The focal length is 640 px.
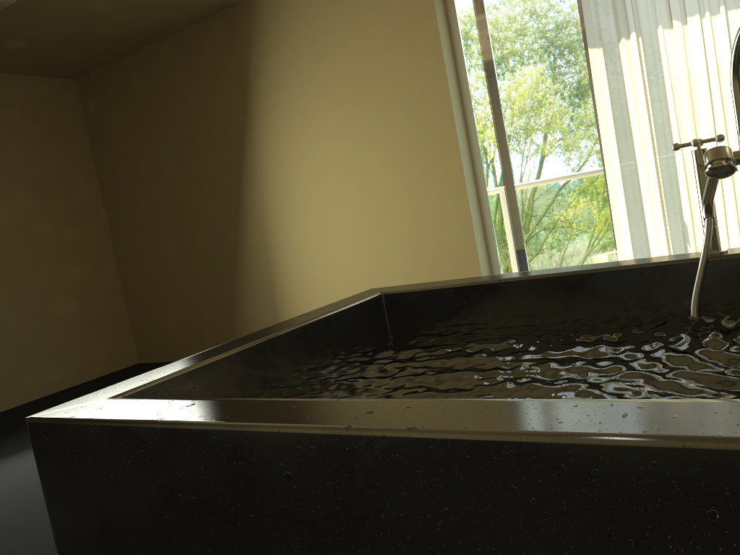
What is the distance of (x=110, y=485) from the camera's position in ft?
3.09

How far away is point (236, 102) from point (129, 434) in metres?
4.28

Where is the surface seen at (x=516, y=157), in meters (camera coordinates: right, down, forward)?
(0.90, -0.68, 3.96)

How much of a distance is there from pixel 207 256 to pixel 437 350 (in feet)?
13.5

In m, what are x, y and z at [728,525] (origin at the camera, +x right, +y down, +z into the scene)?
(0.28, 0.20, 0.50)

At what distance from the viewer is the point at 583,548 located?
57 centimetres

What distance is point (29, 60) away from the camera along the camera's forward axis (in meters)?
5.06

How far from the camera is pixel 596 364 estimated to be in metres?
1.13

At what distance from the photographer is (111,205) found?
5842mm

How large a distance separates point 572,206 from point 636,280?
8.22ft

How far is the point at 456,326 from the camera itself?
169 centimetres

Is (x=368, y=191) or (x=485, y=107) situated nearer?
(x=485, y=107)

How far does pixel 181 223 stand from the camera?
5393mm

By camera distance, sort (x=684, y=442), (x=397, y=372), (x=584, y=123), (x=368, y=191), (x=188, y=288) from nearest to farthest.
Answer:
(x=684, y=442)
(x=397, y=372)
(x=584, y=123)
(x=368, y=191)
(x=188, y=288)

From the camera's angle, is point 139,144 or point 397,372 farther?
point 139,144

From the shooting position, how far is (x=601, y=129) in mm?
3476

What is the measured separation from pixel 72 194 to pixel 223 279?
166 cm

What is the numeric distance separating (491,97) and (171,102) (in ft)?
8.82

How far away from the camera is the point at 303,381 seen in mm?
1408

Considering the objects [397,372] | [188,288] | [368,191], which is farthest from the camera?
[188,288]

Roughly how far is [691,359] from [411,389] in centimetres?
48

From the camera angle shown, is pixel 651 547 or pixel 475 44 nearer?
pixel 651 547

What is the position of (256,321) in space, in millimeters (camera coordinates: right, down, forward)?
(-911, 428, 5129)
